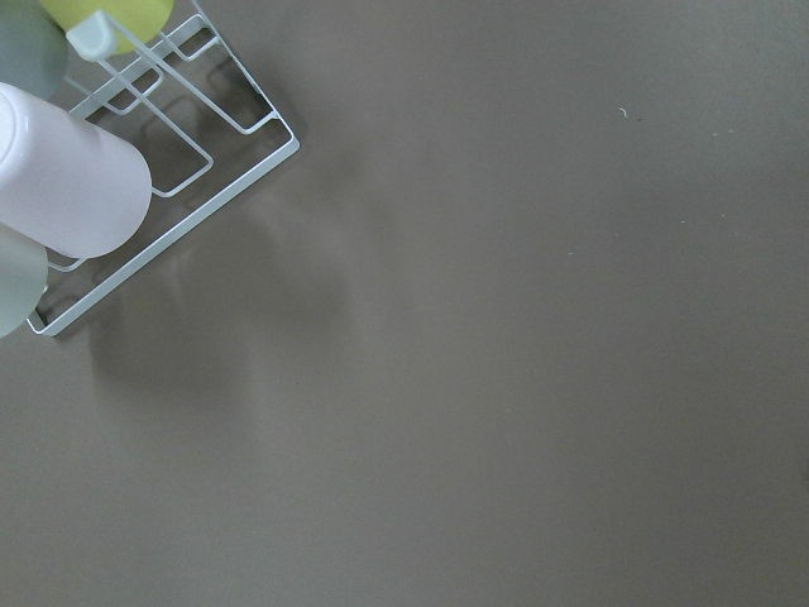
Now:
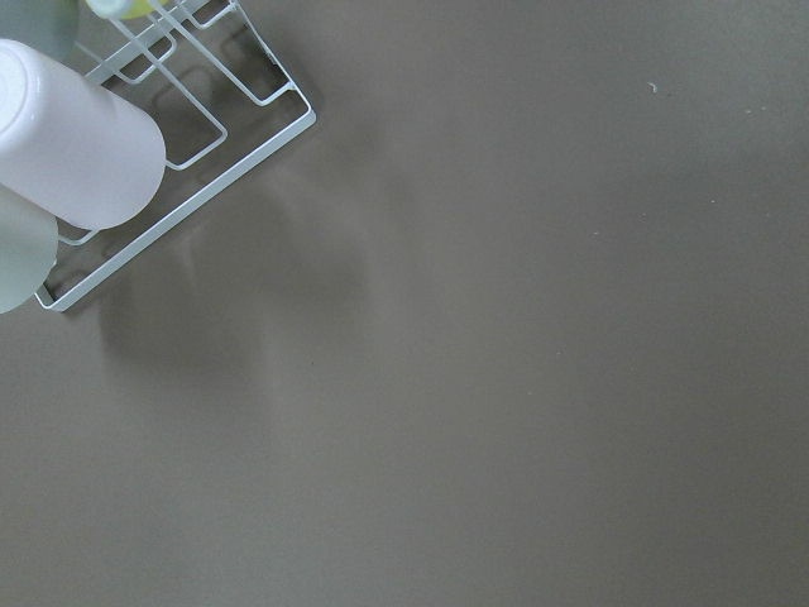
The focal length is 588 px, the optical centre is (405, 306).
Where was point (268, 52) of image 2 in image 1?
[252, 82]
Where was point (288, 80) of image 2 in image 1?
[272, 109]
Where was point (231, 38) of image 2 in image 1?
[217, 69]
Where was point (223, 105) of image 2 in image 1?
[208, 134]
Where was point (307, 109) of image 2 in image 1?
[291, 137]
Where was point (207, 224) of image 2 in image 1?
[195, 249]
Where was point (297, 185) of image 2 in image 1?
[281, 210]
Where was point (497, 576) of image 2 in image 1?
[478, 590]
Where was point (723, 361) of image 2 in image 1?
[695, 376]
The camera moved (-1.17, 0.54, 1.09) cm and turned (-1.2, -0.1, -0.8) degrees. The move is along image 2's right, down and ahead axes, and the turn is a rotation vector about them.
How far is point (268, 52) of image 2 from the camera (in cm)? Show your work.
Match in image 1: (252, 82)
Lens distortion: small
Corrected for the turn = (252, 82) rotated by (1.2, 0.1, 0.8) degrees = (255, 66)
Parallax in y = 66 - 52 = 14 px
Pixels from centre = 66 - 306 = -240 px
Depth = (focal length * move down - pixels from centre * move ahead) / parallax = (588 * 0.54 - (-240) * 1.09) / 14 = (317.52 - (-261.6)) / 14 = 579.12 / 14 = 41.4 cm
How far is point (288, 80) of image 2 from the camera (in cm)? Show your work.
Match in image 1: (272, 109)
Lens distortion: small
Corrected for the turn = (272, 109) rotated by (1.2, 0.1, 0.8) degrees = (275, 93)
Parallax in x = 275 - 288 = -13 px
Pixels from centre = 275 - 405 = -130 px
Depth = (focal length * move right - pixels from centre * move ahead) / parallax = (588 * (-1.17) - (-130) * 1.09) / (-13) = (-687.96 - (-141.7)) / (-13) = -546.26 / (-13) = 42.0 cm
